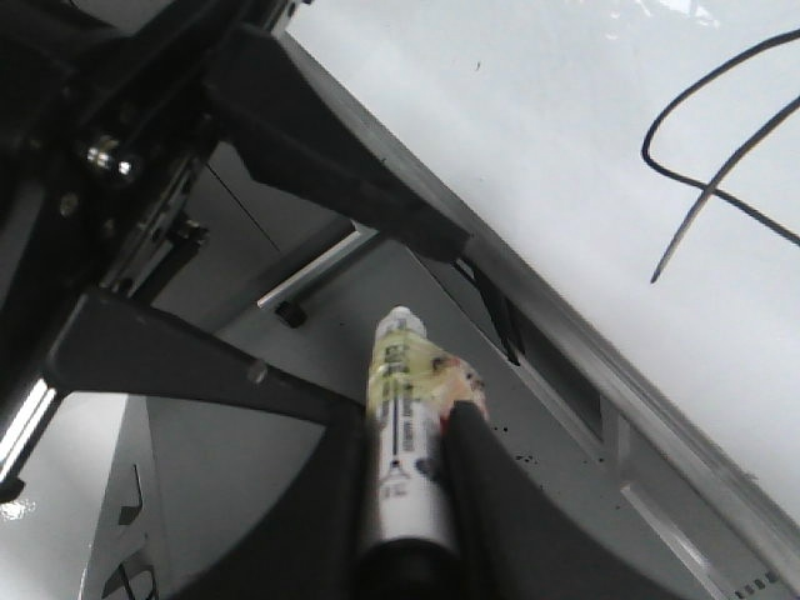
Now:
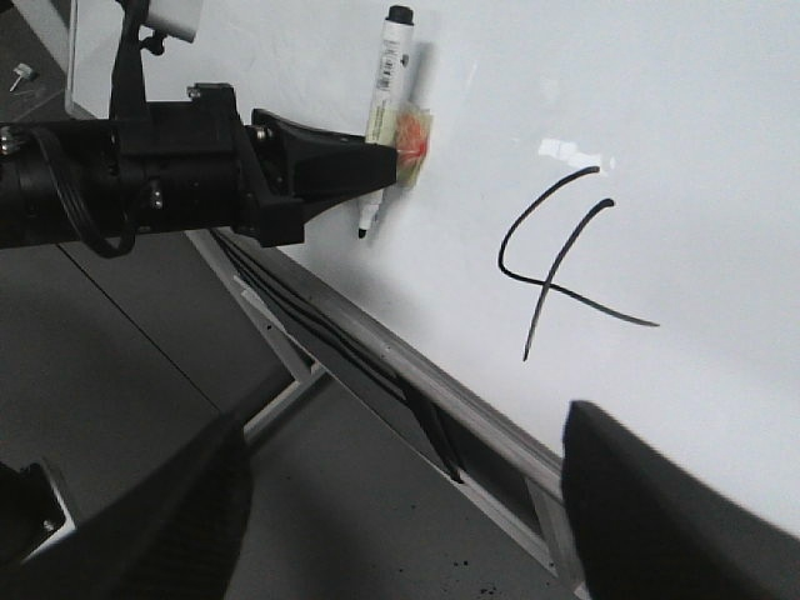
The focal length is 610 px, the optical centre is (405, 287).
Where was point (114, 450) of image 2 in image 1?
[178, 276]
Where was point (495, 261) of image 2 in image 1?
[638, 147]
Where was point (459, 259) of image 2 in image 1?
[585, 137]
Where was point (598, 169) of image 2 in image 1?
out of view
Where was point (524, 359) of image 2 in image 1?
[652, 280]
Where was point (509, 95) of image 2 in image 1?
out of view
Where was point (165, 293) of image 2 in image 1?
hidden
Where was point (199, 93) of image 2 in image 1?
moved
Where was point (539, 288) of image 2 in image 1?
[696, 191]
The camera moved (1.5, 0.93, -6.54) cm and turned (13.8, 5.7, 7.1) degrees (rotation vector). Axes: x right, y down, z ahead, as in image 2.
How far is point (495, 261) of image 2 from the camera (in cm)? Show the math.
Same point in image 1: (638, 147)
Lens distortion: small
Corrected for the turn = (638, 147) rotated by (-13.8, -5.7, -7.1) degrees = (556, 276)
Shift in x = 556 - 495 = 61 px
Pixels from centre = 556 - 405 = 151 px
Depth = (focal length * move right - pixels from centre * move ahead) / shift = (610 * 1.5 - 151 * (-6.54)) / 61 = (915 - (-987.54)) / 61 = 1902.54 / 61 = 31.2 cm
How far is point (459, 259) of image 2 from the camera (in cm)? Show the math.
Same point in image 1: (585, 137)
Lens distortion: small
Corrected for the turn = (585, 137) rotated by (-13.8, -5.7, -7.1) degrees = (506, 272)
Shift in x = 506 - 459 = 47 px
Pixels from centre = 506 - 405 = 101 px
Depth = (focal length * move right - pixels from centre * move ahead) / shift = (610 * 1.5 - 101 * (-6.54)) / 47 = (915 - (-660.54)) / 47 = 1575.54 / 47 = 33.5 cm
